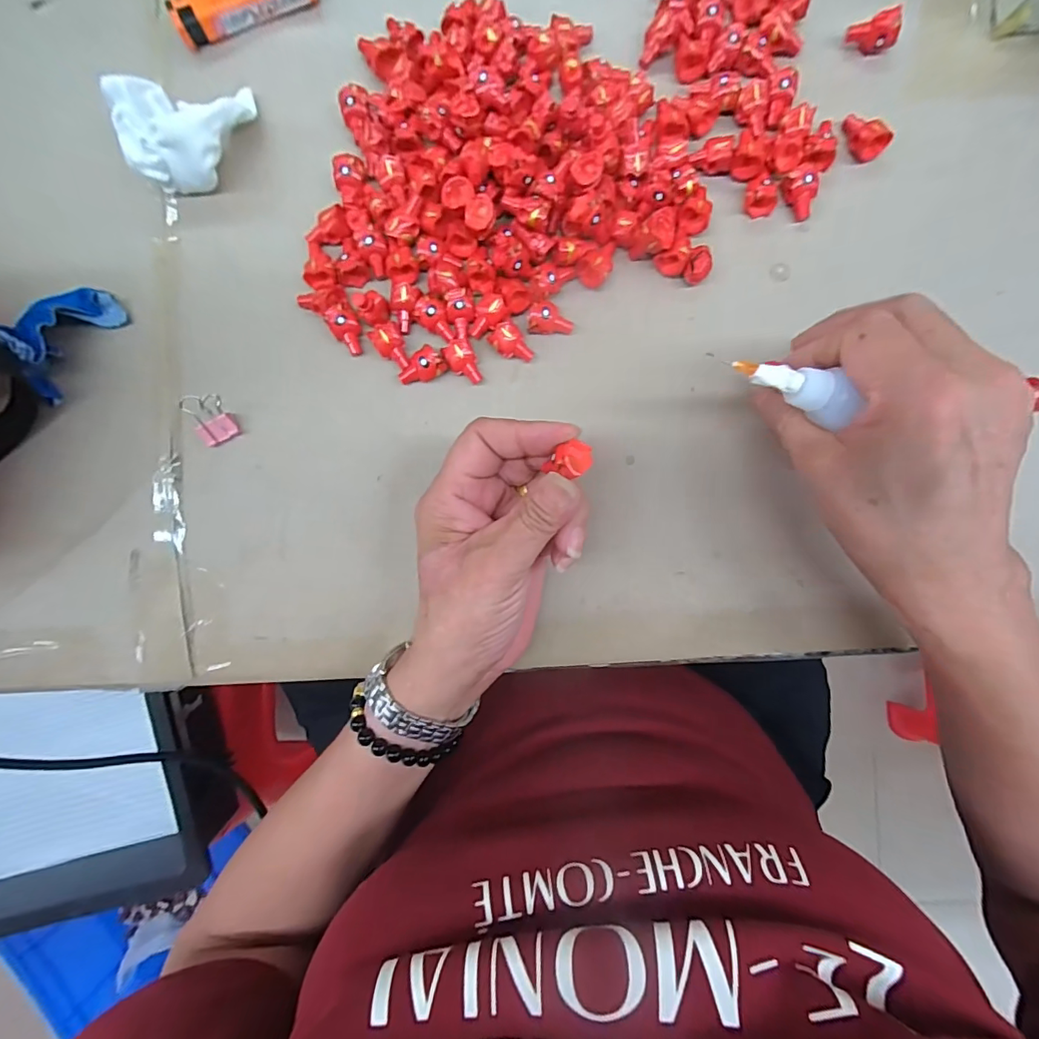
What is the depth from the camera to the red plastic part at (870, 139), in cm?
25.2
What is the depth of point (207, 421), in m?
0.241
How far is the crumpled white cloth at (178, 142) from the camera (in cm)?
24.7
